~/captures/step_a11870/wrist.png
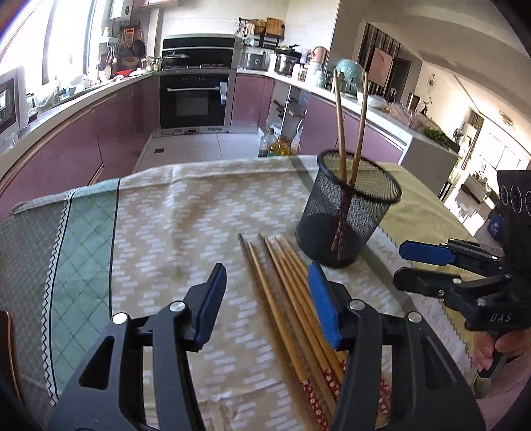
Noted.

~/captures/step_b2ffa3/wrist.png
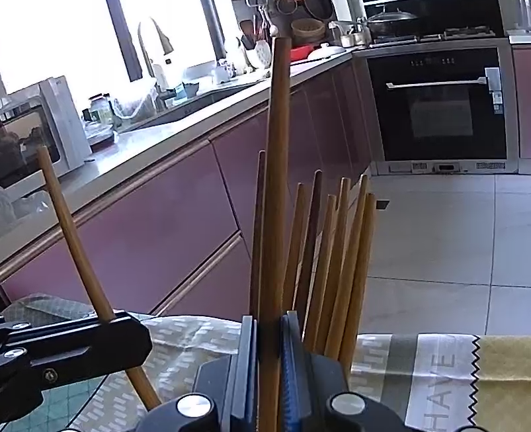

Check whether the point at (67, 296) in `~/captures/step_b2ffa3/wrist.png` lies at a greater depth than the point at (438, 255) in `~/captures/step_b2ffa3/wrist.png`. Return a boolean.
false
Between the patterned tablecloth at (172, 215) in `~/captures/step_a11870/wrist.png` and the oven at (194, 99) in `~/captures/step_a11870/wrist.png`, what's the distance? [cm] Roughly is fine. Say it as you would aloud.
two hundred twenty centimetres
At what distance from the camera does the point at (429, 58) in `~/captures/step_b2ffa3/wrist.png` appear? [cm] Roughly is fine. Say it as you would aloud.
one hundred ninety-eight centimetres
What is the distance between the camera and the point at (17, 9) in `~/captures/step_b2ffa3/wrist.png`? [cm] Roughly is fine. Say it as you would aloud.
one hundred twenty centimetres
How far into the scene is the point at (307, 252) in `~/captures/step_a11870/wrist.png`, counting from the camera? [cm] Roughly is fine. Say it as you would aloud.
twenty-one centimetres
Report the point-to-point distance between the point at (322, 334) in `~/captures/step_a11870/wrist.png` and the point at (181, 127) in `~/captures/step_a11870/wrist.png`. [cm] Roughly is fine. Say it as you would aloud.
two hundred forty-five centimetres
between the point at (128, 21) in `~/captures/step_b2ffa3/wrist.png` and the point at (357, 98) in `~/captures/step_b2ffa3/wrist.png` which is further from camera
the point at (357, 98) in `~/captures/step_b2ffa3/wrist.png`
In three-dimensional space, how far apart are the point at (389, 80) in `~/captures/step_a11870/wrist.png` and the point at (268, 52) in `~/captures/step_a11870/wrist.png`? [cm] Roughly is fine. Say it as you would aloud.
two hundred fifty-seven centimetres
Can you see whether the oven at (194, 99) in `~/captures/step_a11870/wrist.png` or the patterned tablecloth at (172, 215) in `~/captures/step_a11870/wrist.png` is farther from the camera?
the oven
